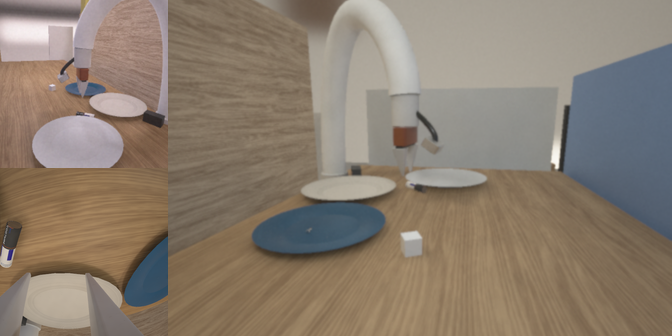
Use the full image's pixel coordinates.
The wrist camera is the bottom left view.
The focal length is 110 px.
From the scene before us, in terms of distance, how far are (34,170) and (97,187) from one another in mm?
76

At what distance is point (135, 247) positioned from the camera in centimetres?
16.4

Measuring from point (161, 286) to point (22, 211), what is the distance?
0.34 metres

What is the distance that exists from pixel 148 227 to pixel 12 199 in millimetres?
193

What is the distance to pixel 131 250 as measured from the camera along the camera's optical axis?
166 mm

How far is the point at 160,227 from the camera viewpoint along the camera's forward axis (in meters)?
0.15

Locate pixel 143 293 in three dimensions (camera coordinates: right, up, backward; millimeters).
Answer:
(151, -100, -235)

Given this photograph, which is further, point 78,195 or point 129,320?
point 78,195

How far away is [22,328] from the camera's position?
0.25 m

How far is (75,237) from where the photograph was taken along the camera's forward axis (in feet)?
0.47

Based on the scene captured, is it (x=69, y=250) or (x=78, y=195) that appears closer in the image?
(x=78, y=195)

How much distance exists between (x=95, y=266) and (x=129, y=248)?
0.06m

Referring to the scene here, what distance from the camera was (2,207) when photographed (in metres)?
0.11

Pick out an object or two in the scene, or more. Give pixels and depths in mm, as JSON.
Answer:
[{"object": "plate", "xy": [63, 300], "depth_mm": 213}, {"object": "battery", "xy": [9, 243], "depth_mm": 115}]

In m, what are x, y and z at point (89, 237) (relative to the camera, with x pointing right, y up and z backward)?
(0.007, 0.019, -0.147)

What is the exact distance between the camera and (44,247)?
147 mm

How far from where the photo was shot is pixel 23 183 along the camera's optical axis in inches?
3.82

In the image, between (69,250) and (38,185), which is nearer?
(38,185)
